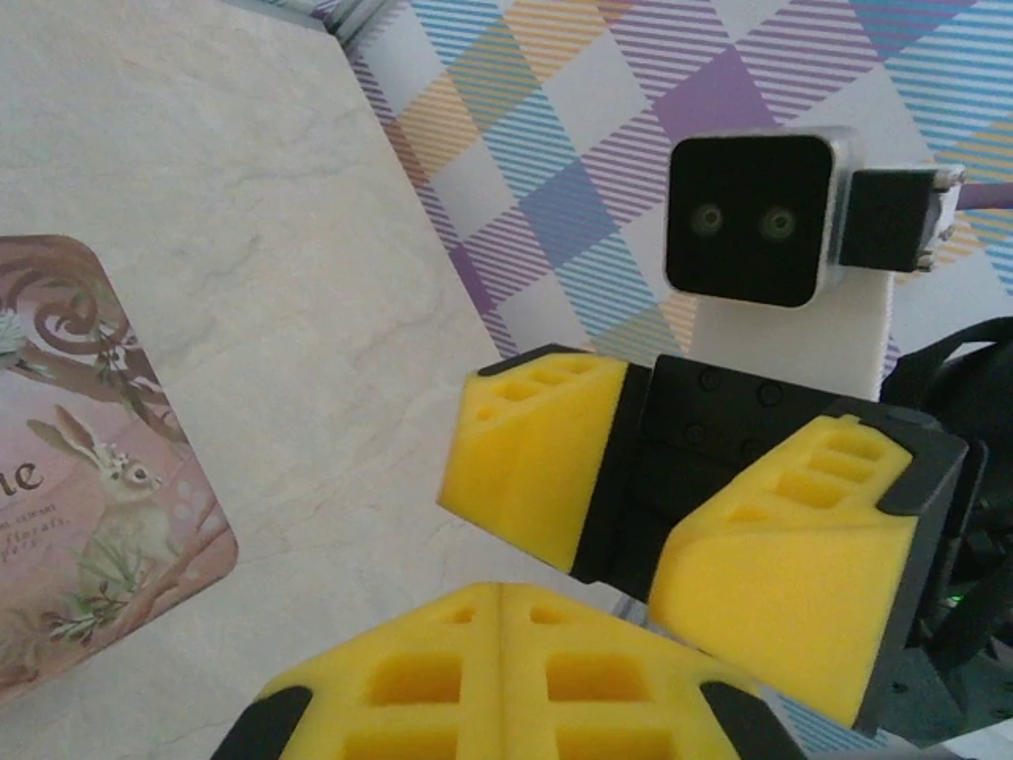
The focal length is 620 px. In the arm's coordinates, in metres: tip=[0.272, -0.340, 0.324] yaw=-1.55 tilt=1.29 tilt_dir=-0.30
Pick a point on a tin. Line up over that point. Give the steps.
Tin: pixel (95, 475)
Spot straight below the gripper: left of the image
Offset right in the image ≈ -0.018 m (measured parallel to the ground, though from here the point appears right of the landing spot)
Offset up in the image ≈ 0.104 m
Image right, in the arm's axes = (cos(yaw), sin(yaw)) = (cos(-1.55), sin(-1.55)) = (0.021, -1.000)
Image up, in the arm's axes = (-sin(yaw), cos(yaw)) = (1.000, 0.021)
Move = offset right · image right + offset up · image up = -0.018 · (0.021, -1.000) + 0.104 · (1.000, 0.021) = (0.104, 0.020) m
New position = tip + move = (0.272, -0.340) + (0.104, 0.020) = (0.376, -0.320) m
Distance to move = √(0.104² + 0.020²) = 0.106 m
Lined up before moving (within 0.02 m)? 0.106 ≥ 0.02, so no
